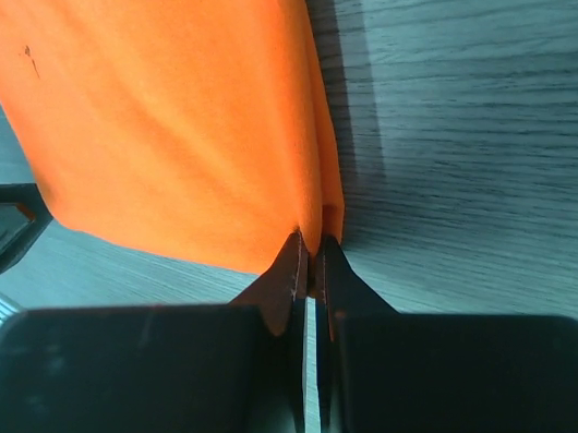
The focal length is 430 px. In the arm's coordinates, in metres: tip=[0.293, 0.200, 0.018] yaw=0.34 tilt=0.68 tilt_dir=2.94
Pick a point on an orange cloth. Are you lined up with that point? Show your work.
Orange cloth: at (149, 62)
Spot straight below the gripper: (322, 238)
Offset right in the picture: about -0.064 m
Offset up in the picture: about 0.056 m
Picture right, in the arm's axes = (cos(yaw), sin(yaw)) = (cos(0.34), sin(0.34)) = (0.943, 0.333)
Picture up, in the arm's axes = (-sin(yaw), cos(yaw)) = (-0.333, 0.943)
Move = offset right * picture right + offset up * picture up = -0.064 * (0.943, 0.333) + 0.056 * (-0.333, 0.943) = (-0.079, 0.031) m
Goal = tip + move = (0.293, 0.200) + (-0.079, 0.031) = (0.214, 0.231) m
Distance to move = sqrt((-0.079)^2 + 0.031^2) = 0.085 m
Lined up (within 0.02 m)? 0.085 >= 0.02, so no
